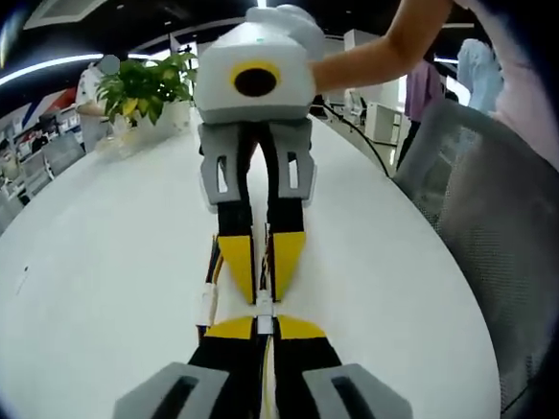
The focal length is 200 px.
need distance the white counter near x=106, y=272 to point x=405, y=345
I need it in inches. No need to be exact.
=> Approximately 11 in.
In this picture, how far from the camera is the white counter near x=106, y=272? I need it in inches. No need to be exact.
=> 6 in from the camera.
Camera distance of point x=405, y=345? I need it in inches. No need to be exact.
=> 4 in from the camera.
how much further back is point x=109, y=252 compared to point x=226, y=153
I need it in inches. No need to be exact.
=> About 1 in further away.
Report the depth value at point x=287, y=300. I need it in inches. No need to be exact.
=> 5 in from the camera.
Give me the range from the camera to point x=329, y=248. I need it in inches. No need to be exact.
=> 7 in or so.
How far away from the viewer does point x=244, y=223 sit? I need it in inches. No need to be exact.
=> Approximately 5 in.
